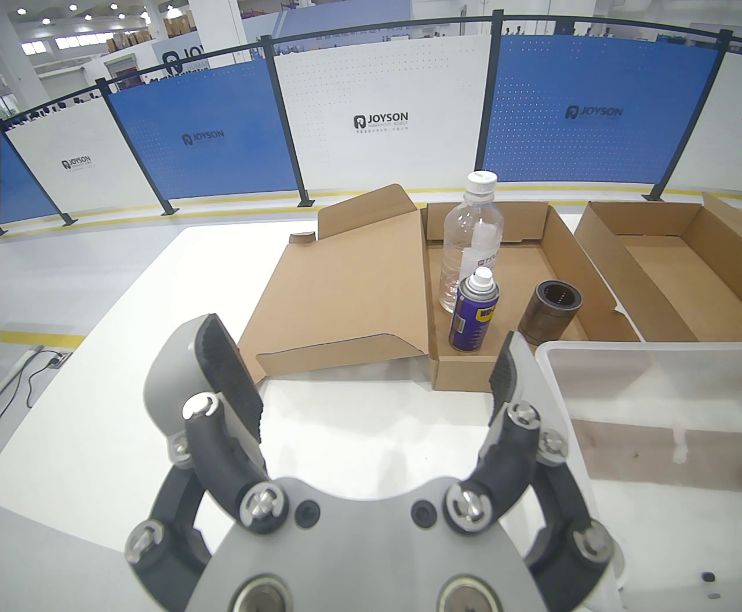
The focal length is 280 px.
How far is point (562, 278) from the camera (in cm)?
41.1
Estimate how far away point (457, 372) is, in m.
0.293
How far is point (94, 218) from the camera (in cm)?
299.2
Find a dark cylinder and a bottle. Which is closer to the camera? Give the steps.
Dark cylinder: at (555, 302), depth: about 33.2 cm
Bottle: at (472, 228), depth: about 30.0 cm
Compare the depths: 30.0 < 33.2
Answer: bottle
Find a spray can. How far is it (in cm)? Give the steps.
Position in the image: (477, 296)
Endpoints: (455, 305), (493, 312)
Span in the image = sqrt((493 - 455)^2 + (312 - 305)^2) = 39 px
Actual span: about 4.1 cm
Distance = focal length * actual span / span in the image = 280 * 4.1 / 39 = 29.4 cm
